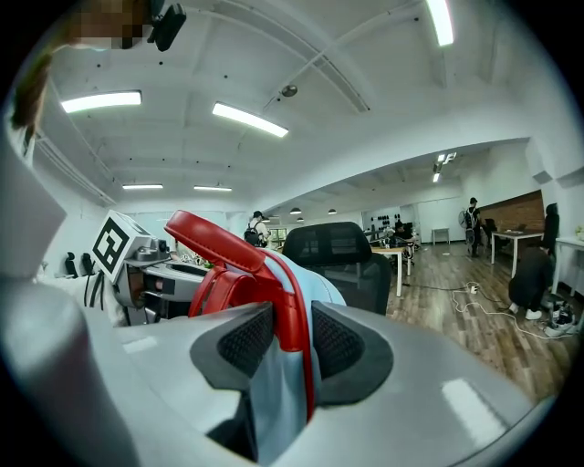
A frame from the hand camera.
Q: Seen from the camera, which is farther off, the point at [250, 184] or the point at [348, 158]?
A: The point at [250, 184]
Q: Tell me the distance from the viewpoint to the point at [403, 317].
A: 122 cm
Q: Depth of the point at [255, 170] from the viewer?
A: 459 cm
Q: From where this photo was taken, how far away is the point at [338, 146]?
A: 261 cm
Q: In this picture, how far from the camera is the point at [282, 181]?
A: 411 cm
